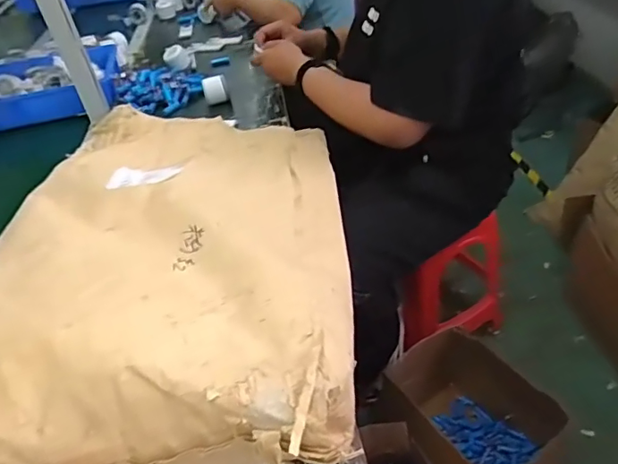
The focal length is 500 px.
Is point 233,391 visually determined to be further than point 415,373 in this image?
No

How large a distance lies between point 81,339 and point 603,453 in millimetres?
1206

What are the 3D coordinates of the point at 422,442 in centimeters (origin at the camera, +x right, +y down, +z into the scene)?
(22.6, 41.6, 95.6)

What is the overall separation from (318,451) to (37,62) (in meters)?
1.321

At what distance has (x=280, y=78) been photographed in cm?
107.4

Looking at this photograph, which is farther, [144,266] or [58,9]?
[58,9]

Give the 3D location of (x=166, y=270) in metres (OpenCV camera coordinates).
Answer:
(-0.160, 0.046, 0.575)

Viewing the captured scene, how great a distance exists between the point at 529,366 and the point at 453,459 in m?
0.610

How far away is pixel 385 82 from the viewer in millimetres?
982

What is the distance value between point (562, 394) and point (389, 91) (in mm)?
978

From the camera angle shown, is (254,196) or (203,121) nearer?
(254,196)

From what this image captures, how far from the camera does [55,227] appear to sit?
26.21 inches

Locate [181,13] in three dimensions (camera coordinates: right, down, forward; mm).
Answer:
(-442, -759, 1823)

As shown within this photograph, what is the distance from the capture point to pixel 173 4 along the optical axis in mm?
1811

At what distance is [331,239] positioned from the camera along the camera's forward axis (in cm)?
71.2

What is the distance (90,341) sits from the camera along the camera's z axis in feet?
1.482

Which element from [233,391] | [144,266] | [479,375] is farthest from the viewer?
[479,375]

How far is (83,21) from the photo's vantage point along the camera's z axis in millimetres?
2116

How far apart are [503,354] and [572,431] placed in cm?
32.0

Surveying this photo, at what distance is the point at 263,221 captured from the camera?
2.331ft

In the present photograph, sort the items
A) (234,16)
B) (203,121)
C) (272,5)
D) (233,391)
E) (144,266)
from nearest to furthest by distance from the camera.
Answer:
(233,391) < (144,266) < (203,121) < (272,5) < (234,16)

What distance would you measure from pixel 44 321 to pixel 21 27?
7.813 ft

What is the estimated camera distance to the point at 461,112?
0.930 metres
